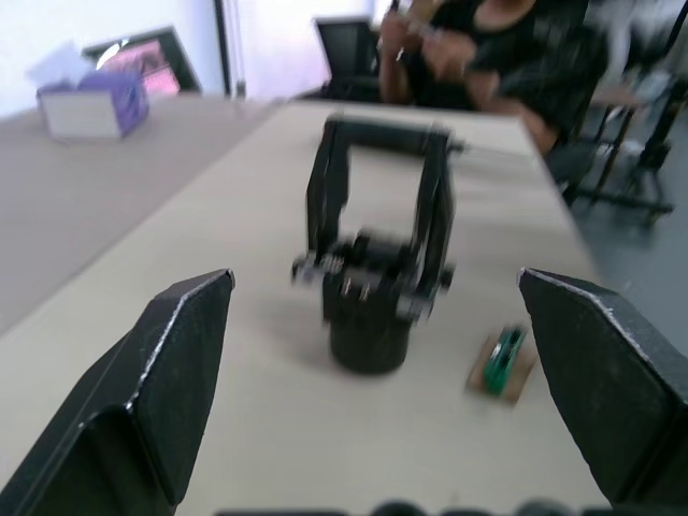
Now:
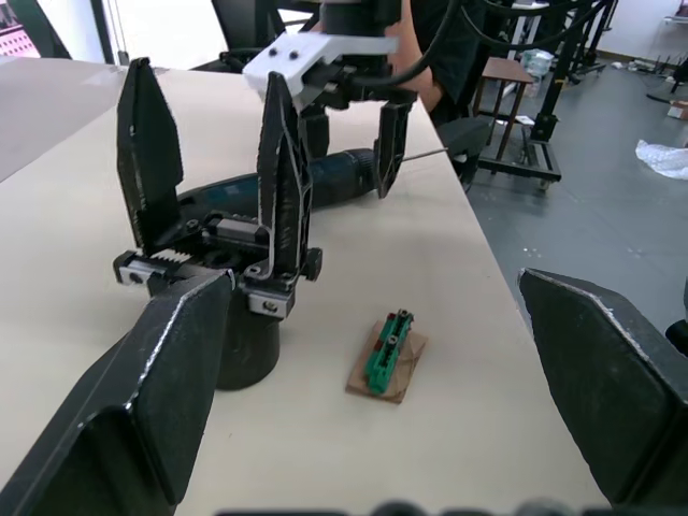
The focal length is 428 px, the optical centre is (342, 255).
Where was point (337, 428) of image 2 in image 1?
[460, 417]
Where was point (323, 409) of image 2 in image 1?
[447, 400]
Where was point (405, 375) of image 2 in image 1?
[520, 380]
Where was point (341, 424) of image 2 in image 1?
[464, 414]
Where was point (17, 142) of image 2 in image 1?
[179, 163]
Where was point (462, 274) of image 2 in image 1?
hidden
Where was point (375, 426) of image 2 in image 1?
[494, 420]
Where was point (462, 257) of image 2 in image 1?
hidden
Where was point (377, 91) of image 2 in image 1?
moved
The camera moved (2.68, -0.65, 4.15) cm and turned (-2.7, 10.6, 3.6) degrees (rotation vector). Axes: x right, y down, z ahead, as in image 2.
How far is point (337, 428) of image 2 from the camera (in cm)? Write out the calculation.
Match in image 1: (460, 417)
Lens distortion: small
Without the rotation = (460, 417) rotated by (2.7, -10.6, -3.6) degrees = (386, 384)
Shift in x = 386 - 337 = 49 px
Pixels from centre = 386 - 342 = 44 px
Depth = (focal length × move right - pixels from centre × move ahead) / shift = (428 × 2.68 - 44 × 4.15) / 49 = (1147.04 - 182.6) / 49 = 964.44 / 49 = 19.7 cm
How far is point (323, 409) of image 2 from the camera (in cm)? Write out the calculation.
Match in image 1: (447, 400)
Lens distortion: small
Without the rotation = (447, 400) rotated by (2.7, -10.6, -3.6) degrees = (373, 370)
Shift in x = 373 - 323 = 50 px
Pixels from centre = 373 - 342 = 31 px
Depth = (focal length × move right - pixels from centre × move ahead) / shift = (428 × 2.68 - 31 × 4.15) / 50 = (1147.04 - 128.65) / 50 = 1018.39 / 50 = 20.4 cm
